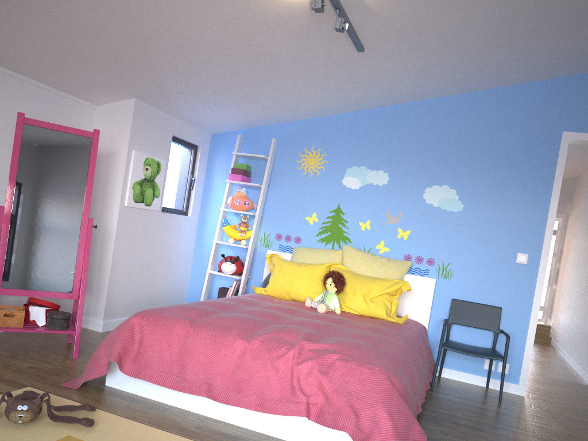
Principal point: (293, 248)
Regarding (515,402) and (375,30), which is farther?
(515,402)

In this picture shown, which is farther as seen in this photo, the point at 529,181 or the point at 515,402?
the point at 529,181

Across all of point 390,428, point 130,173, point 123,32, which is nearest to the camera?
point 390,428

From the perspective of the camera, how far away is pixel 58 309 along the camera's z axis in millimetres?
3408

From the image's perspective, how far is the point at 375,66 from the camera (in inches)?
141

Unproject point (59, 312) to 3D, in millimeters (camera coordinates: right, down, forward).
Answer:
(-1524, 413, 3304)

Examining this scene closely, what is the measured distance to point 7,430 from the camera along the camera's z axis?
2.13 metres

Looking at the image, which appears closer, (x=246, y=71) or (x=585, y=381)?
(x=246, y=71)

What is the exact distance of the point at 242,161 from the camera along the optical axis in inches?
195

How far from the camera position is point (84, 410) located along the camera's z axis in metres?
2.38

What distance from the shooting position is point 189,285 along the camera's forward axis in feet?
16.8

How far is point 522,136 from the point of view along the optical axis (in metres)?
4.12

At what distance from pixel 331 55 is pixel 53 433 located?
106 inches

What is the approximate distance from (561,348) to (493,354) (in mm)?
5424

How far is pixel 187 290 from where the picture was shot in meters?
5.13

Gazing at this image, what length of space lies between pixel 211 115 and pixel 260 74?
0.99 meters

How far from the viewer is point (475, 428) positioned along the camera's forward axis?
123 inches

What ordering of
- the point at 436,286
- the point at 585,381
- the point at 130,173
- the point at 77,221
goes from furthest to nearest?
1. the point at 585,381
2. the point at 436,286
3. the point at 130,173
4. the point at 77,221

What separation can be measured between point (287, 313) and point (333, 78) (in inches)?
69.4

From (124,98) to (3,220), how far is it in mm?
1358

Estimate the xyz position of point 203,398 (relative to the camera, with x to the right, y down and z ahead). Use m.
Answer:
(-0.47, 0.78, 2.64)

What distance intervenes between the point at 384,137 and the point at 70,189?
8.59 ft

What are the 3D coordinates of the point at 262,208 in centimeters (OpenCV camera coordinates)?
(-29, -37, 474)
